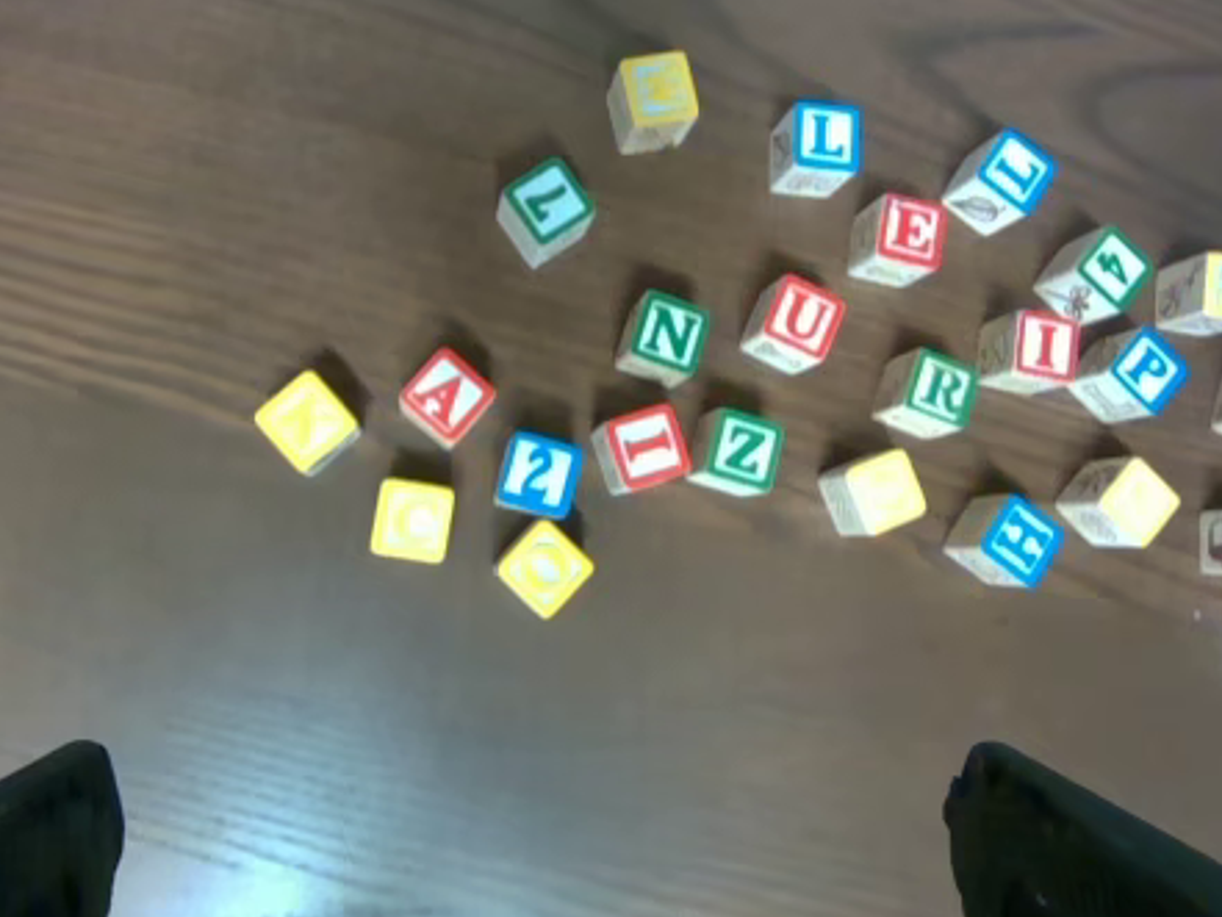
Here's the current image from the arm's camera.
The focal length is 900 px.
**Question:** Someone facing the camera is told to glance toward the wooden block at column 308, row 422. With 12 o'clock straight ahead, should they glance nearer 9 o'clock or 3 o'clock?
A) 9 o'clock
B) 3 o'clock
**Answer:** B

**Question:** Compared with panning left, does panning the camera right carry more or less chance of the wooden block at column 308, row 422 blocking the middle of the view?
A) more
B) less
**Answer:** B

